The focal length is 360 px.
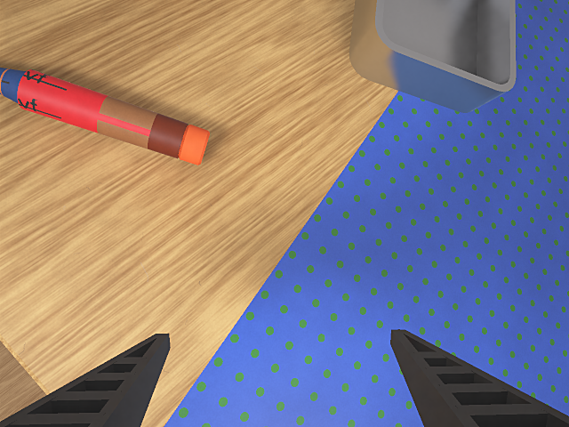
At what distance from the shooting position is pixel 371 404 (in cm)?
18.0

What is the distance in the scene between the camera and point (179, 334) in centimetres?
15.8

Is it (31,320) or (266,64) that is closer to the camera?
(31,320)

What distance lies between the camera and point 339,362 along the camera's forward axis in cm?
17.8

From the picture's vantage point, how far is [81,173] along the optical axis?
0.157 metres

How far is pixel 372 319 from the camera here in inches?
7.42

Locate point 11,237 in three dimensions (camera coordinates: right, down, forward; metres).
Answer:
(-0.110, 0.009, 0.145)

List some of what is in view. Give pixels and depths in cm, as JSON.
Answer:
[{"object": "marker", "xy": [103, 114], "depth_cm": 14.9}, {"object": "tray", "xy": [442, 38], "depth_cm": 23.7}]

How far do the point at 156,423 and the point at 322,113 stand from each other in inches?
6.66

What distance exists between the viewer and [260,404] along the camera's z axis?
163 millimetres

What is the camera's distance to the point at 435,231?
211 mm

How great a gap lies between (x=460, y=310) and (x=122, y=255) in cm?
18.3

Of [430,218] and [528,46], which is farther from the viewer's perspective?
[528,46]

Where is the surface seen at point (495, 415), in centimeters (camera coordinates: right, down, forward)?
(4.3, 4.1, 7.3)

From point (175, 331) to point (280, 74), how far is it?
141 mm

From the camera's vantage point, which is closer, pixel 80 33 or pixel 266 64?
pixel 80 33

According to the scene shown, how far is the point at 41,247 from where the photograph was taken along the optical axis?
148 mm

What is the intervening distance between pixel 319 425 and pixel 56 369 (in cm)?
11.6
